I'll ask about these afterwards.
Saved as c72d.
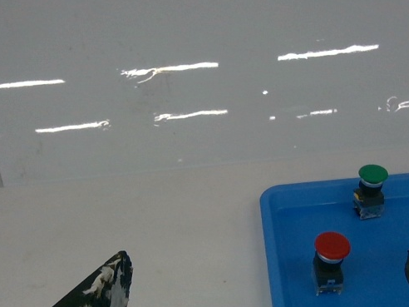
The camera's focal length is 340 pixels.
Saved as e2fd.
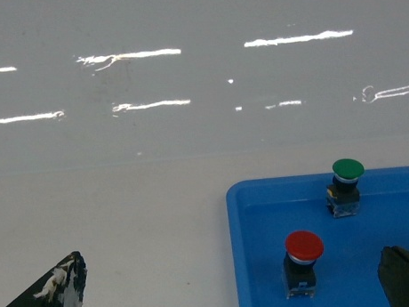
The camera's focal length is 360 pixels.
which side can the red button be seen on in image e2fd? right
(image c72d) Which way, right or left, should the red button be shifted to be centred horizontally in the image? left
